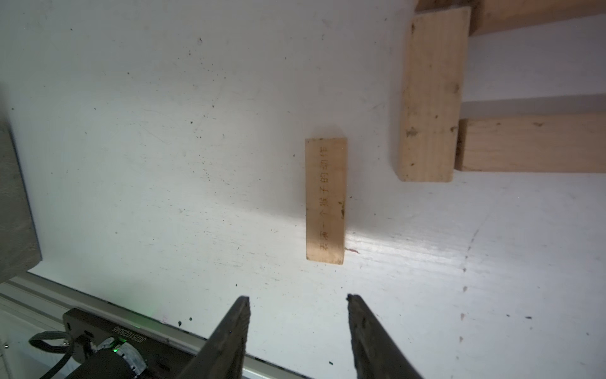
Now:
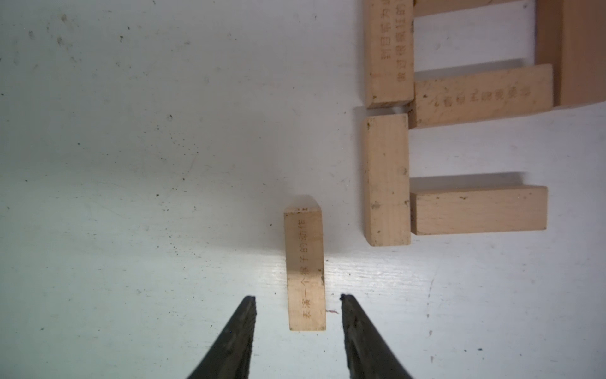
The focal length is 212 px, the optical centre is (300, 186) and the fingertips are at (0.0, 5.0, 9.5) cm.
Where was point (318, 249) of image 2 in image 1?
[340, 180]
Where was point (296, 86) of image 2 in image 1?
out of view
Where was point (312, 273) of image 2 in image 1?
[331, 205]
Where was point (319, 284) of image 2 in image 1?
[339, 217]
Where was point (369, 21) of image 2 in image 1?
out of view
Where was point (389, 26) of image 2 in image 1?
out of view
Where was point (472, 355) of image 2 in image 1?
[517, 321]
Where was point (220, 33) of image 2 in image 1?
out of view
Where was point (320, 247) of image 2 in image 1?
[343, 179]
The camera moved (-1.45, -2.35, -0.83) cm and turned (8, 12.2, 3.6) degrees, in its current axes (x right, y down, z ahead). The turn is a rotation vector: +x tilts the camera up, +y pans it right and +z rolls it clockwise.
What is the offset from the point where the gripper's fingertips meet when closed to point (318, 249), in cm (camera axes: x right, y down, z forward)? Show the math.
In image 1: (340, 180)
Lens distortion: small, but non-square pixels can throw off triangulation
Depth by eye ~ 13.4 cm
Right of the camera ~ 1.1 cm
Down from the camera ~ 3.7 cm
Offset = (right, down, depth) - fingertips = (1.1, 3.7, 13.4) - (0.0, 5.0, 9.5) = (1.1, -1.3, 3.9) cm
Would the fingertips close on that exact spot? no
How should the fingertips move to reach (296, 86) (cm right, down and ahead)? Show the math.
In image 1: out of view, so can't triangulate
Depth by eye ~ 13.8 cm
Right of the camera ~ -0.3 cm
Down from the camera ~ -6.1 cm
Offset = (right, down, depth) - fingertips = (-0.3, -6.1, 13.8) - (0.0, 5.0, 9.5) = (-0.3, -11.1, 4.3) cm
Would the fingertips close on that exact spot? no
